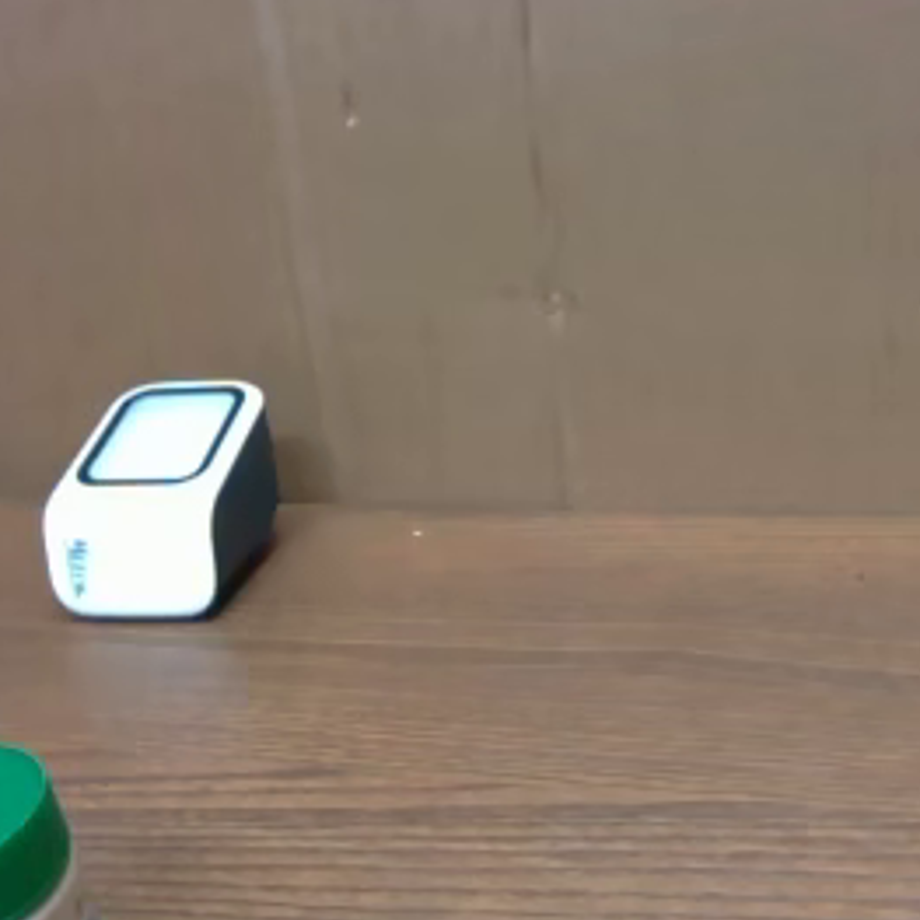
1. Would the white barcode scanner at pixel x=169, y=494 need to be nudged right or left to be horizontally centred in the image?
Right.
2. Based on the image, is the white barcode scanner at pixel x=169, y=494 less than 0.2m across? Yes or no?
Yes.
